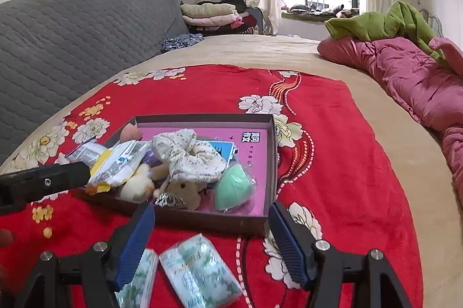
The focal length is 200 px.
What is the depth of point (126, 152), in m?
0.263
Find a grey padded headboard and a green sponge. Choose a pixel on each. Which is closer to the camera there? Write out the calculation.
Grey padded headboard: pixel (56, 46), depth ≈ 54.6 cm
Green sponge: pixel (234, 188), depth ≈ 21.6 cm
Compare the depths: 21.6 < 54.6
Closer: green sponge
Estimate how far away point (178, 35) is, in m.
1.465
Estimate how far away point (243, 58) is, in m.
0.839
